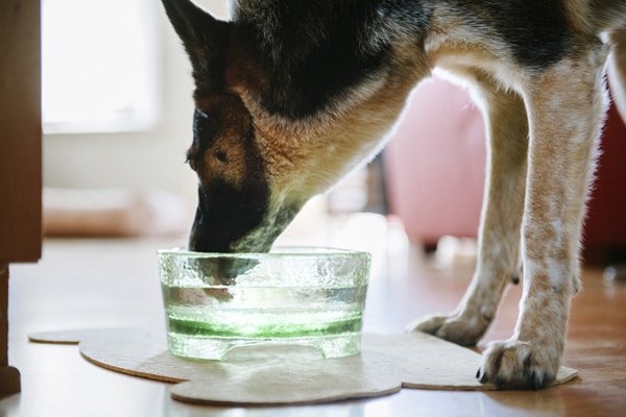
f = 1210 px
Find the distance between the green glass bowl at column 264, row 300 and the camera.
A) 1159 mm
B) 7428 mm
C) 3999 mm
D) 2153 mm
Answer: A) 1159 mm
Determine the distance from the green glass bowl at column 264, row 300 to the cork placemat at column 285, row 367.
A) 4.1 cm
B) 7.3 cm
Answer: B) 7.3 cm
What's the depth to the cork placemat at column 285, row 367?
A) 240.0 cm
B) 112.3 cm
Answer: B) 112.3 cm
